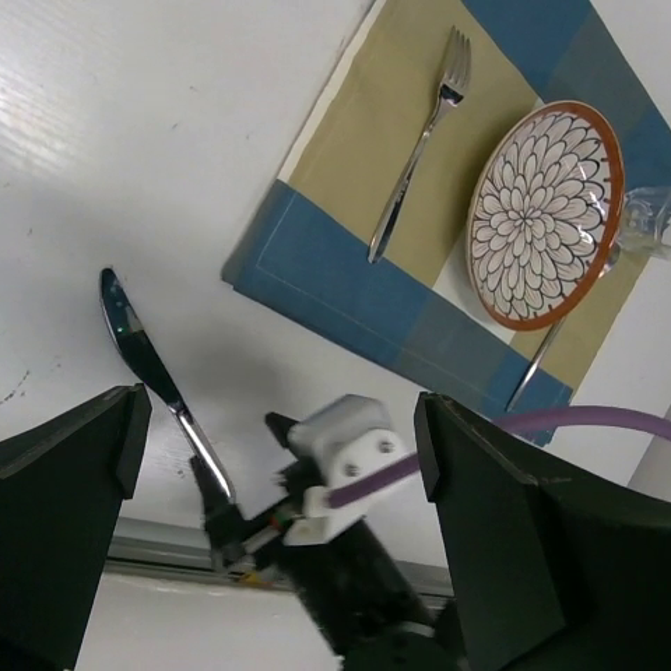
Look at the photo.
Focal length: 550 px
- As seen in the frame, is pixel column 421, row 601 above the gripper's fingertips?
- No.
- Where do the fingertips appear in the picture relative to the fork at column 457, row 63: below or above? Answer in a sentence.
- In the picture, the fingertips are below the fork at column 457, row 63.
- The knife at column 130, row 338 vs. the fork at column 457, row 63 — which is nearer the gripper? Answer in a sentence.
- From the fingertips, the nearer of the knife at column 130, row 338 and the fork at column 457, row 63 is the knife.
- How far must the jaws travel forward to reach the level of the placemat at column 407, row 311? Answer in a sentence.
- The placemat at column 407, row 311 lies ahead of the gripper tips, along the gripper axis, by 248 mm.
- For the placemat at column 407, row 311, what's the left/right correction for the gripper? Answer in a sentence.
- Measured sideways from the fingers, the position of the placemat at column 407, row 311 is 98 mm right.
